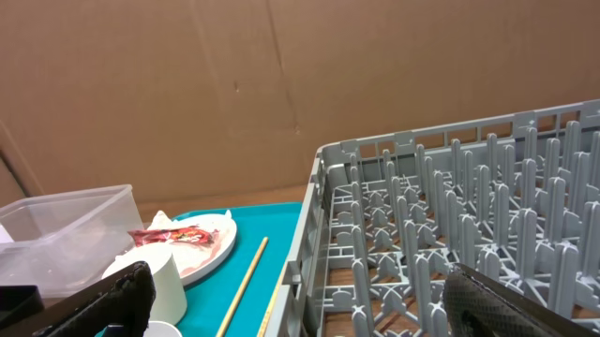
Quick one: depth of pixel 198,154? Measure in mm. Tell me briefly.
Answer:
697 millimeters or so.
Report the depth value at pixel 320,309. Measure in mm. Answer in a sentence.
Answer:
It's 308 millimeters away.
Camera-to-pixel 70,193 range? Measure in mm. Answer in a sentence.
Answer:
It's 627 millimeters away.
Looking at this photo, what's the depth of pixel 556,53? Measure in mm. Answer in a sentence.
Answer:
I'd estimate 488 millimeters.
